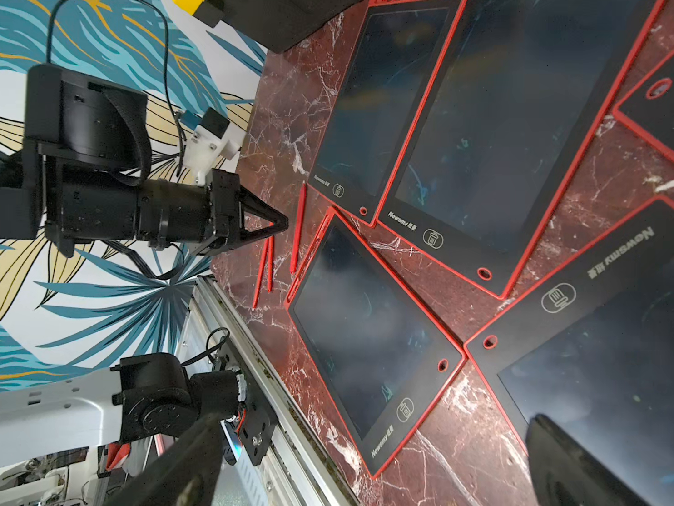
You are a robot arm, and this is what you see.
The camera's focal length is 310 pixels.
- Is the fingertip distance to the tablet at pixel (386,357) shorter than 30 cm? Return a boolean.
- True
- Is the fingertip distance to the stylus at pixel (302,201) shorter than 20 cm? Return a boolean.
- False
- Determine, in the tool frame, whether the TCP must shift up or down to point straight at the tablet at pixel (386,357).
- Down
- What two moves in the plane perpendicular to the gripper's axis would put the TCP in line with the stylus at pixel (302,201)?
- 9.7 cm left; 3.6 cm down
